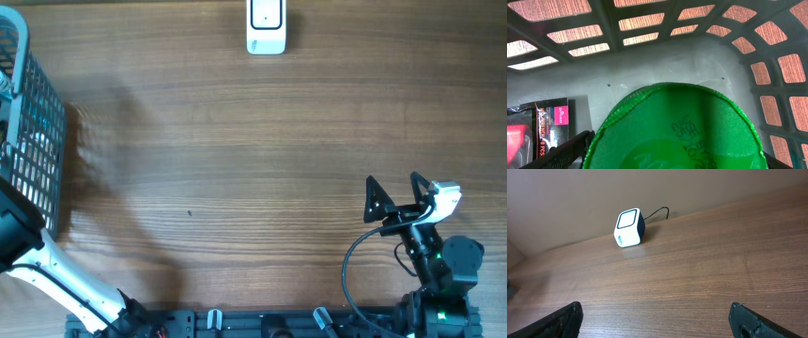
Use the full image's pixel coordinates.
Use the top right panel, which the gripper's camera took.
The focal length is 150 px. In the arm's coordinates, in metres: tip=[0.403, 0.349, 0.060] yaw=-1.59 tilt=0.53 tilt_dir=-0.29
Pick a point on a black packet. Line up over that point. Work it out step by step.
Black packet: pixel (545, 122)
Where the gripper would land: (656, 138)
Gap right in the image ≈ -0.081 m
Gap up in the image ≈ 0.004 m
Image right, in the arm's axes = (cos(yaw), sin(yaw)) = (cos(-1.59), sin(-1.59)) = (-0.019, -1.000)
Image up, in the arm's axes = (-sin(yaw), cos(yaw)) = (1.000, -0.019)
Move = gap right × image right + gap up × image up = -0.081 × (-0.019, -1.000) + 0.004 × (1.000, -0.019) = (0.006, 0.081) m
Target = tip + move = (0.403, 0.349) + (0.006, 0.081) = (0.409, 0.430) m
Length of the move = √(0.006² + 0.081²) = 0.081 m
Lined up already (within 0.02 m)? 0.081 ≥ 0.02, so no
